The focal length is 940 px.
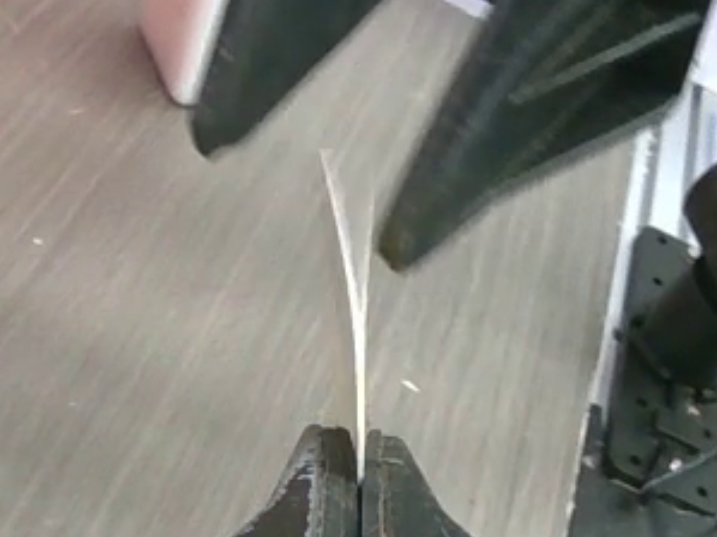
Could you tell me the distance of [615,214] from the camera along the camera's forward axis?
0.624m

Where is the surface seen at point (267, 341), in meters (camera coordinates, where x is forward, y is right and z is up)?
(0.460, -0.044, -0.036)

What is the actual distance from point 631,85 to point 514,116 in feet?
0.141

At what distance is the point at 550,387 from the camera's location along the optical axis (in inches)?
19.84

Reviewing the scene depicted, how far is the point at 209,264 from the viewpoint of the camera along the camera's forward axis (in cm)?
47.9

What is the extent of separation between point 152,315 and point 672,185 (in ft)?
1.299

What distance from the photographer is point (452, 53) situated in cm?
67.9

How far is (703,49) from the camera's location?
744 millimetres

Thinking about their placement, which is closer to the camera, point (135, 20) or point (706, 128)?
point (135, 20)

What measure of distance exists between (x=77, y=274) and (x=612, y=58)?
12.69 inches

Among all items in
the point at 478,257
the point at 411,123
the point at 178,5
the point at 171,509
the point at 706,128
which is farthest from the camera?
the point at 706,128

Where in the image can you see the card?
(353, 296)

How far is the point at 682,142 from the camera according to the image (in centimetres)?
70.6

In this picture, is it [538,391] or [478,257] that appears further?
[478,257]

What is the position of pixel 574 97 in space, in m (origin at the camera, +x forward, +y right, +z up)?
(0.196, 0.045, 0.035)

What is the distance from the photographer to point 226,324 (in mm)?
459

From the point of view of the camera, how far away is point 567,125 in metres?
0.200

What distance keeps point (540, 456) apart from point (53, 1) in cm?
38.4
